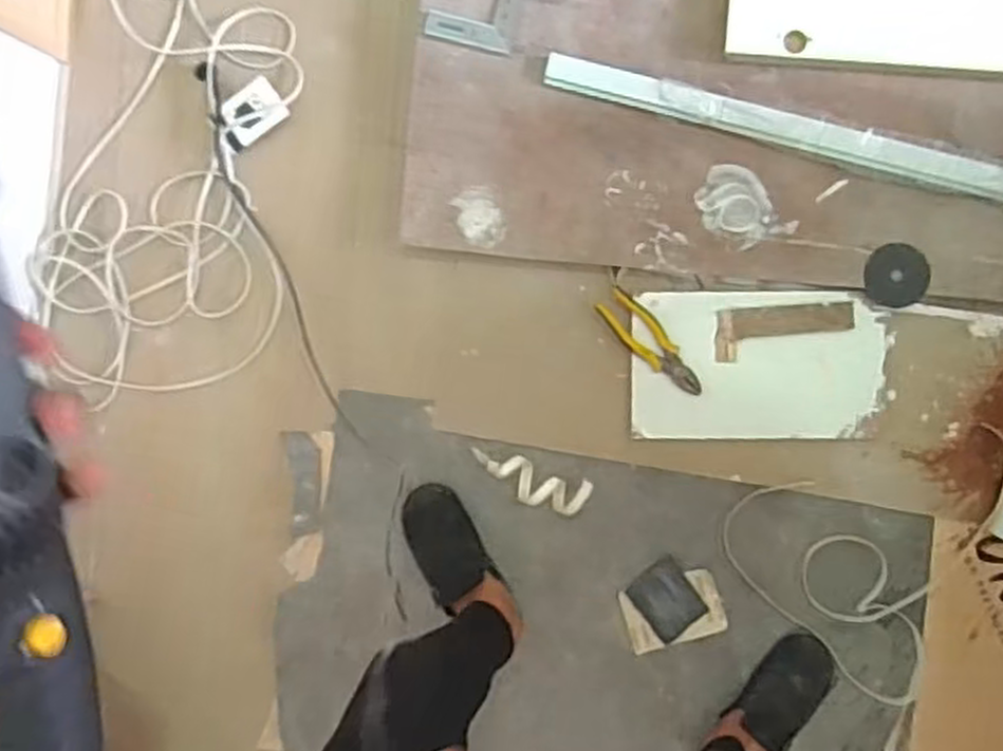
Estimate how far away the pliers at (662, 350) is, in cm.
133.2
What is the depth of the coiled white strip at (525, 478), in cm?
136.2
